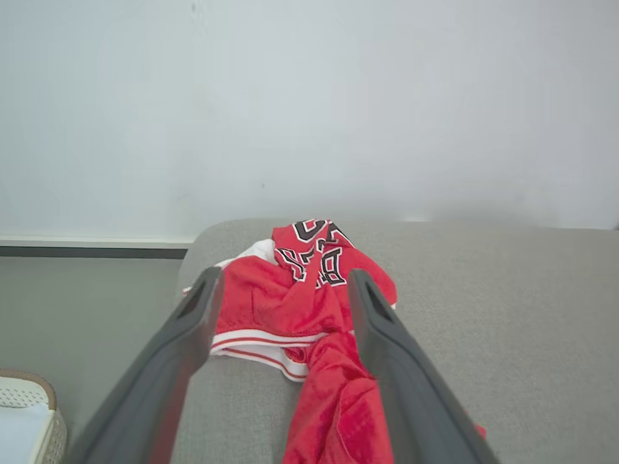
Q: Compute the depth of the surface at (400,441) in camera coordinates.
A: It's 6.4 centimeters away.
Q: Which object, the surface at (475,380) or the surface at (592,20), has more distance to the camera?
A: The surface at (592,20), I'd say.
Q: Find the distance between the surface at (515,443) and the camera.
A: The camera is 31.2 centimeters from the surface at (515,443).
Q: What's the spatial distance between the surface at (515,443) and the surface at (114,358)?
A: 71.1 centimeters or so.
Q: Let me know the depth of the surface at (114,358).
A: 63.2 centimeters from the camera.
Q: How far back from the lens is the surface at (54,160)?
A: Estimated at 62.6 centimeters.
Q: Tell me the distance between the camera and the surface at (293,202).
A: The camera is 81.4 centimeters from the surface at (293,202).
